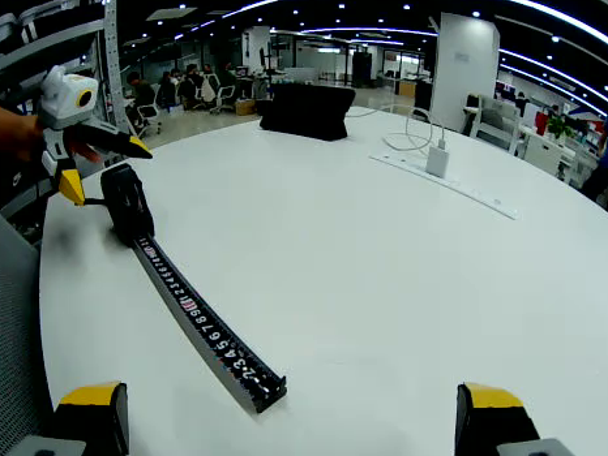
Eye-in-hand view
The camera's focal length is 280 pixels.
### From the camera, how far is the spot at (78, 246)? Use cm. No need to be exact. Number only.
28

### Camera-to-spot at (249, 130) range? Use cm. No need to be exact. Number only.
71

### Any idea how far the spot at (249, 130) is from the spot at (249, 89)? Use cm. No need to be exact. Number only.
463

### The spot at (240, 164) to the spot at (153, 171), how far? Use cm. No need to be exact. Number only.
18

### Guess how far the spot at (153, 171) is from the lens. Use cm. No need to be exact. Number only.
48

### Guess how far the spot at (240, 164) is from the lens. Use cm. No need to be exact. Number only.
48

### Give me the depth of the spot at (253, 381). Use cm. No need to be exact. Number only.
15

